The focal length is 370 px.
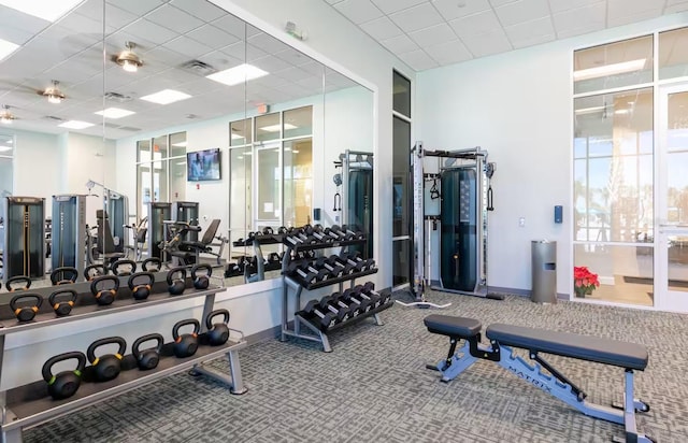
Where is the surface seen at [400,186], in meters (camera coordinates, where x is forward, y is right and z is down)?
(6.09, 0.94, -0.58)

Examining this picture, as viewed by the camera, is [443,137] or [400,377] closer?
[400,377]

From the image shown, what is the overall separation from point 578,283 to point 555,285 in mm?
426

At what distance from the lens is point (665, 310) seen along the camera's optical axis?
4.83 m

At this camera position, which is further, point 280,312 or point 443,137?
point 443,137

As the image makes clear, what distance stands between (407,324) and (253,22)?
358 centimetres

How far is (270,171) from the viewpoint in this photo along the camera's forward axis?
15.9 ft

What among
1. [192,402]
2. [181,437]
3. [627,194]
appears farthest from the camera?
[627,194]

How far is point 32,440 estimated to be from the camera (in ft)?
6.79

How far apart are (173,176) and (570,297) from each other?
5539mm

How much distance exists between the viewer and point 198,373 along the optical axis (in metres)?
2.95

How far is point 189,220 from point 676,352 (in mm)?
4776

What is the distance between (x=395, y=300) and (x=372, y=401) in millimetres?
2921

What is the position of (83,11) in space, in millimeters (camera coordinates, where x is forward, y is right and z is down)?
(2621, -1863, -1502)

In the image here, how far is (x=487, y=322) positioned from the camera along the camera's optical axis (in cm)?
439

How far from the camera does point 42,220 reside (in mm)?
2498

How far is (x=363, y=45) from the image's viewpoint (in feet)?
16.9

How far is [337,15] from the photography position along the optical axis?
459 cm

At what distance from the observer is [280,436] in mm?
2139

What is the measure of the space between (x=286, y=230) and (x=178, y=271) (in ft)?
4.90

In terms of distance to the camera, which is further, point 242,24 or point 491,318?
point 491,318

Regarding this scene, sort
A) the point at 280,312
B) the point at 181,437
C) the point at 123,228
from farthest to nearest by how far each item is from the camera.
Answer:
the point at 280,312 > the point at 123,228 > the point at 181,437

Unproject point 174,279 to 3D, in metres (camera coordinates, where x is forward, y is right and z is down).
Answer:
(2.69, -1.24, 0.42)
